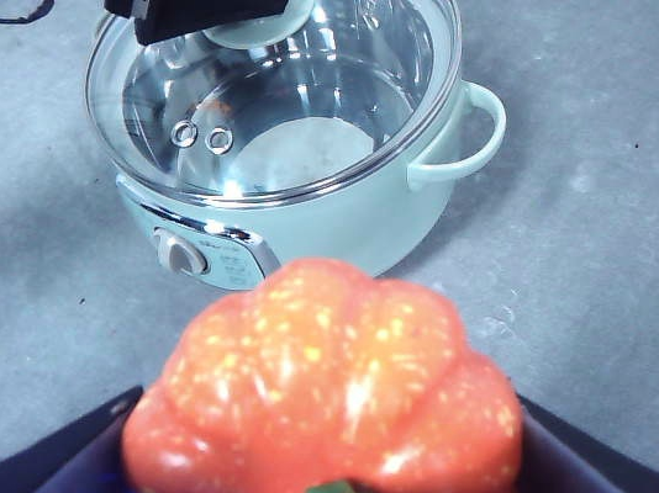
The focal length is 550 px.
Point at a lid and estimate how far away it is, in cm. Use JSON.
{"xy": [290, 100], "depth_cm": 47.1}
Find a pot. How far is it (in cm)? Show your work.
Location: (326, 229)
Edges: (106, 144), (500, 144)
Apparent span = 500 - 106 = 394 px
Actual span ≈ 23.5 cm
Depth = focal length * actual span / apparent span = 550 * 23.5 / 394 = 32.8 cm
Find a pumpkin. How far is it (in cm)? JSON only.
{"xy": [326, 406], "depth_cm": 8.8}
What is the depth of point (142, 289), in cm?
45.4
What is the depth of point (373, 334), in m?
0.096
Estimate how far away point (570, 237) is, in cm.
42.3
